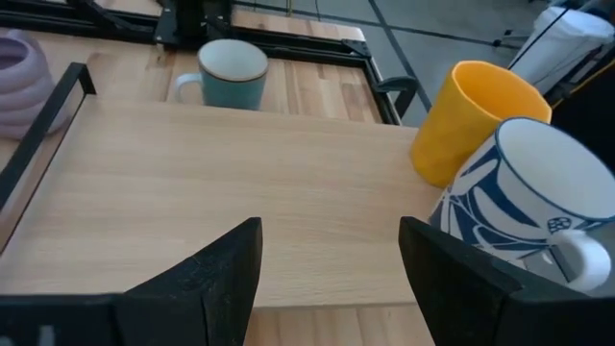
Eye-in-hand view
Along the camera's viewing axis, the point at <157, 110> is 30 cm out.
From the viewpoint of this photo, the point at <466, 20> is 327 cm away.
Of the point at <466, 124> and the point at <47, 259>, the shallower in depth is the point at <47, 259>.
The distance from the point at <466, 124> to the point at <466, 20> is 376 cm.
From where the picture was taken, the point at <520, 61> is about 232 cm away.
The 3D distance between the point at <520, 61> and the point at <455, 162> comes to 266 cm.
